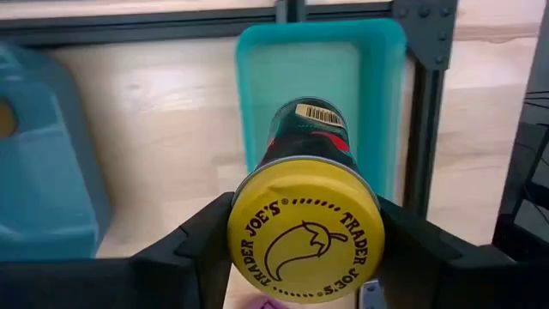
Query: How far back from the lens is the surface at (192, 130)? A rough figure will do.
Result: Looks like 27 centimeters.
Query: How far back from the lens is the yellow-lidded jar near (304, 225)? A rough figure will do.
Result: Looks like 8 centimeters.
Query: How far back from the lens is the surface at (439, 130)? A rough figure will do.
Result: Looks like 31 centimeters.
Query: How far back from the lens is the surface at (328, 157)? A rough figure will do.
Result: Looks like 9 centimeters.
Query: How far back from the lens is the surface at (273, 242)? A rough figure will do.
Result: Looks like 8 centimeters.
Query: How far back from the lens is the surface at (124, 156)? A rough figure will do.
Result: Looks like 27 centimeters.
Query: Guess how far the surface at (467, 37) is from the lens. A rough figure will do.
Result: Its depth is about 28 centimeters.
